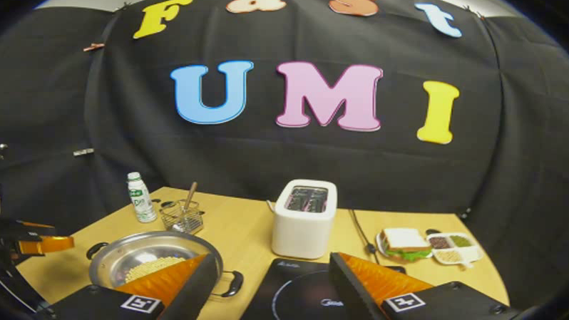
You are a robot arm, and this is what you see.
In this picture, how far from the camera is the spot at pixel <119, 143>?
762 millimeters
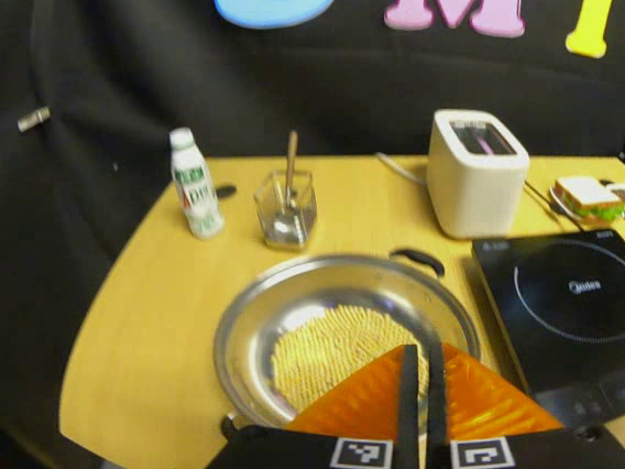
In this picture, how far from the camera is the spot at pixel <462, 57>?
703 millimeters
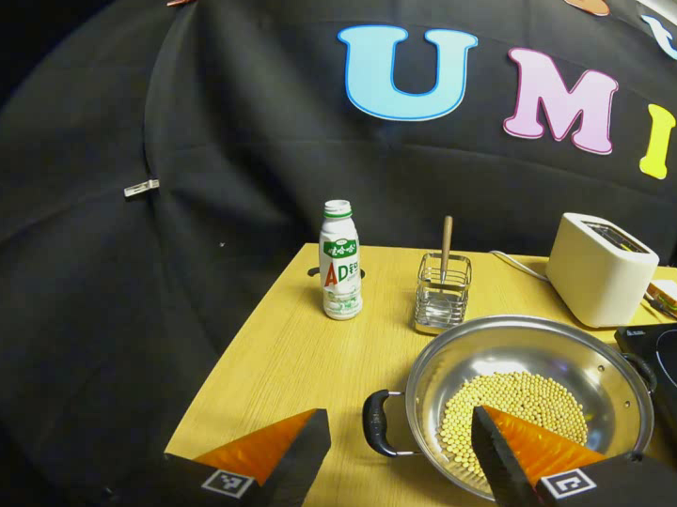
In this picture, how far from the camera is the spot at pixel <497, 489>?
68 millimeters
